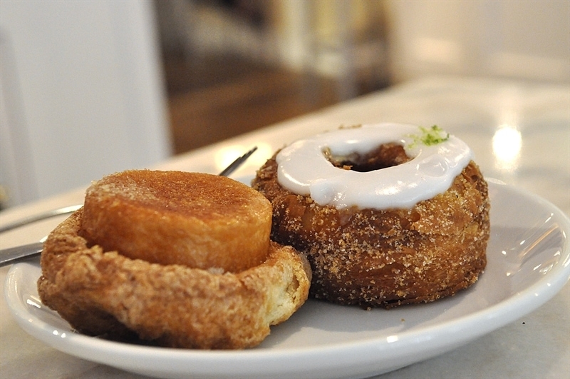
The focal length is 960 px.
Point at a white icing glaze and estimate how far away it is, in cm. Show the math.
Position in the image: (373, 183)
Endpoints: (278, 170), (467, 163)
Apparent size = sqrt((467 - 278)^2 + (170 - 163)^2) = 189 px
True size ≈ 7.2 cm
Depth = focal length * true size / apparent size = 960 * 7.2 / 189 = 36.6 cm
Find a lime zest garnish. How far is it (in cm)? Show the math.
Position in the image: (429, 136)
Endpoints: (410, 143), (449, 133)
Apparent size = sqrt((449 - 410)^2 + (143 - 133)^2) = 40 px
True size ≈ 1.6 cm
Depth = focal length * true size / apparent size = 960 * 1.6 / 40 = 38.4 cm
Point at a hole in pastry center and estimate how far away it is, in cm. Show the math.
Position in the image: (370, 158)
Endpoints: (329, 161), (407, 155)
Apparent size = sqrt((407 - 329)^2 + (161 - 155)^2) = 78 px
True size ≈ 3.2 cm
Depth = focal length * true size / apparent size = 960 * 3.2 / 78 = 39.4 cm
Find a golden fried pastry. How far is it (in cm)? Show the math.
Position in the image: (168, 287)
Endpoints: (42, 253), (307, 289)
Apparent size = sqrt((307 - 42)^2 + (289 - 253)^2) = 267 px
True size ≈ 8.7 cm
Depth = focal length * true size / apparent size = 960 * 8.7 / 267 = 31.3 cm
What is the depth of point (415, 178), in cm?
35.7
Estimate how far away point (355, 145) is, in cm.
39.5
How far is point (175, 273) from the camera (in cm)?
30.8
